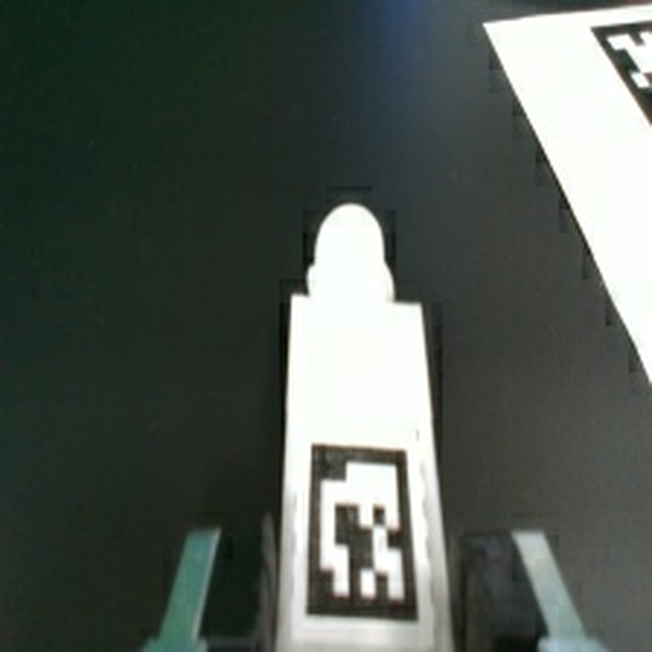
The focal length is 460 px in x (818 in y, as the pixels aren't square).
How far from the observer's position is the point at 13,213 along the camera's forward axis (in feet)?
0.518

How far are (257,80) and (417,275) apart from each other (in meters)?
0.086

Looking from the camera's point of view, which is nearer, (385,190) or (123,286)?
(123,286)

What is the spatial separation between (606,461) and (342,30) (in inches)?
5.72

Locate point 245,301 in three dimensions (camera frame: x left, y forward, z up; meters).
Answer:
(0.027, 0.146, 0.003)

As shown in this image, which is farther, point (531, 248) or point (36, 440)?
point (531, 248)

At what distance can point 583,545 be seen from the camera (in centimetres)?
11.8

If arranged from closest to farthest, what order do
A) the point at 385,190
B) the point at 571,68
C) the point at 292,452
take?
the point at 292,452 → the point at 385,190 → the point at 571,68

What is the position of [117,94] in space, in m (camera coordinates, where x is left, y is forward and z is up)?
(0.085, 0.185, 0.051)

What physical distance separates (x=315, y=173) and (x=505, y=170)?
0.236 ft

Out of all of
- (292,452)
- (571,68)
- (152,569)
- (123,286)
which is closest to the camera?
(292,452)

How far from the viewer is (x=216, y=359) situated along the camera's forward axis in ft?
0.450

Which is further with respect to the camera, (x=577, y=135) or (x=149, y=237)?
(x=577, y=135)

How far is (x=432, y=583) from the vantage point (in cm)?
7.9

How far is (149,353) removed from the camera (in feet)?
0.450

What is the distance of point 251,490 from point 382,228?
0.071 m

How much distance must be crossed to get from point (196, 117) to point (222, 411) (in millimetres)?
82

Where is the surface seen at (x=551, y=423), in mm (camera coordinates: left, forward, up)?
(-63, 132, -17)

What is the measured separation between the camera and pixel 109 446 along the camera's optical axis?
0.125 metres

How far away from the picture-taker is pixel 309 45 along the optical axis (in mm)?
204

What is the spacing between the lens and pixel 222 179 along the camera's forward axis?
6.60 inches

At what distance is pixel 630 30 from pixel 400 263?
152 mm

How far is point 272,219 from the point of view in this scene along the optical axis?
0.527 ft
